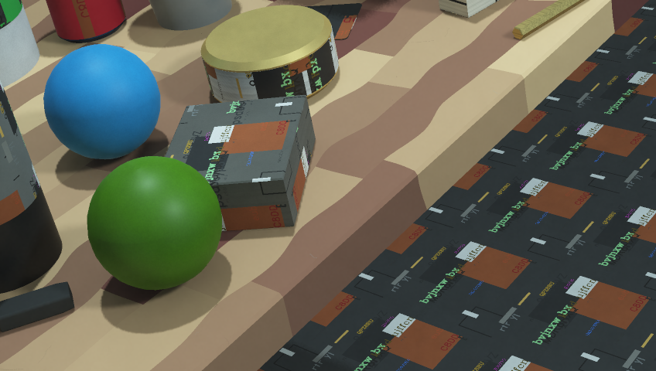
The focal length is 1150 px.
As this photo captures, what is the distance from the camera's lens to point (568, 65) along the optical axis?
0.74 meters

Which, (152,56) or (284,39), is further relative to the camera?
(152,56)

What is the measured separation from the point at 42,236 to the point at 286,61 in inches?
7.31

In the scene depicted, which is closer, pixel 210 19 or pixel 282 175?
pixel 282 175

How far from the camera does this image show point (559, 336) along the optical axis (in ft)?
5.62

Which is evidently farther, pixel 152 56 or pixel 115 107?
pixel 152 56

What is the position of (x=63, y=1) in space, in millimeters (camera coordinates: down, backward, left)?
(-133, -829, 191)

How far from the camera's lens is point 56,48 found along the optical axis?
0.85 m

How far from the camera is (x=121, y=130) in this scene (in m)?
0.67

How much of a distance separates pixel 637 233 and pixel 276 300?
1423 millimetres

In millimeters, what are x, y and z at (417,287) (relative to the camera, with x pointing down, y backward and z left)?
(165, -1865, -145)

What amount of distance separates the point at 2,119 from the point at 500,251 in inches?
55.60

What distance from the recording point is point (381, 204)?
613 mm

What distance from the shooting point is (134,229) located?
1.773 feet

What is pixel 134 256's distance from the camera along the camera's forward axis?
54.4 centimetres

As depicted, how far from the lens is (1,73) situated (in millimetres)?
807

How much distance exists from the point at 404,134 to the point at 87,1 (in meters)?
0.29
